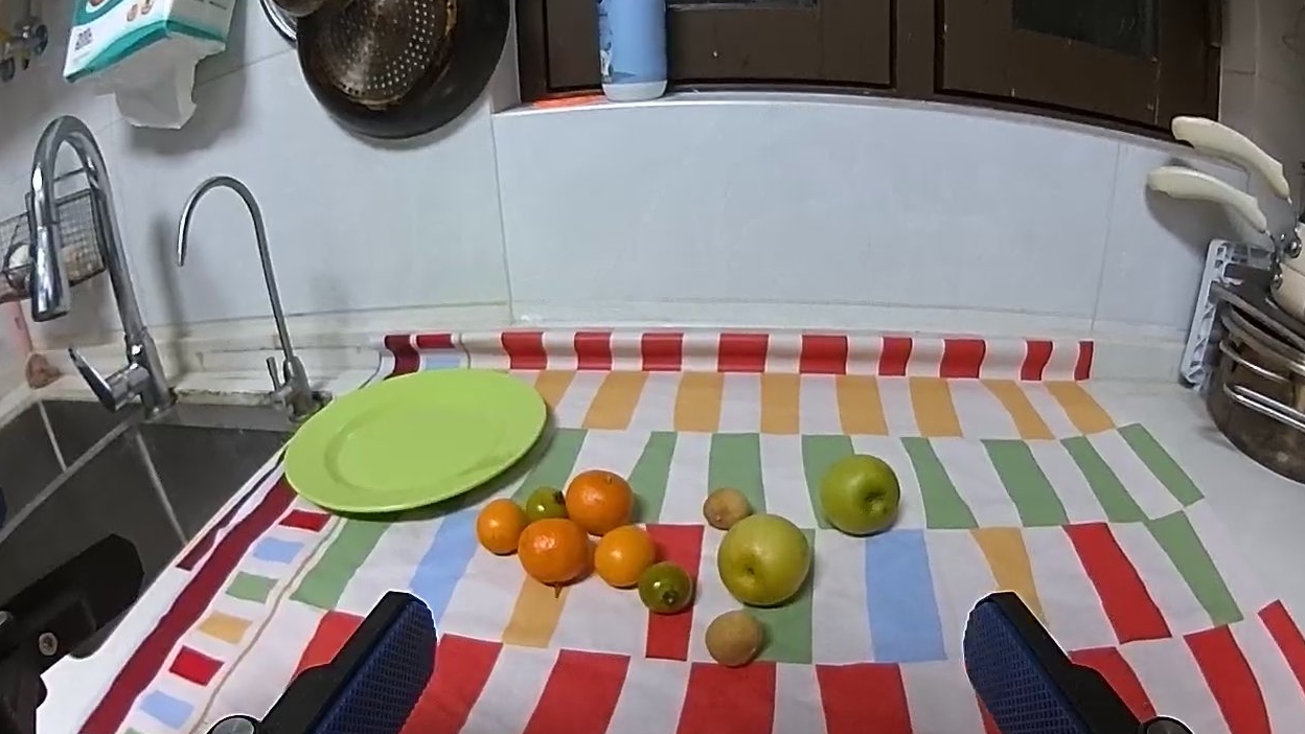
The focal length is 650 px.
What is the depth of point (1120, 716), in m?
0.067
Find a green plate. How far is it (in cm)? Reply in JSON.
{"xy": [409, 442], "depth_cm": 48.7}
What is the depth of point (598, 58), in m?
0.554
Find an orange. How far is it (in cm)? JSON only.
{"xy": [600, 499], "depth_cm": 38.0}
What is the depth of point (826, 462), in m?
0.461
